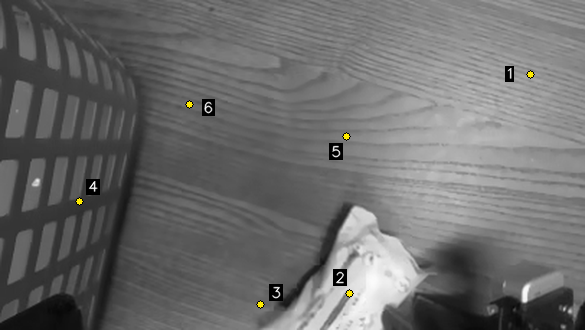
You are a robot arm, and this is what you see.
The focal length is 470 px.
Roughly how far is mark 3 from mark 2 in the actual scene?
86 millimetres
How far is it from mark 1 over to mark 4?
349 millimetres
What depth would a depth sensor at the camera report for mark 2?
350 millimetres
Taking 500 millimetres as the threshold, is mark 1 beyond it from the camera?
No
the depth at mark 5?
385 millimetres
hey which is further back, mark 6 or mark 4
Mark 6
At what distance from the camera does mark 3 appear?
396 millimetres
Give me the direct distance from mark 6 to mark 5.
134 millimetres
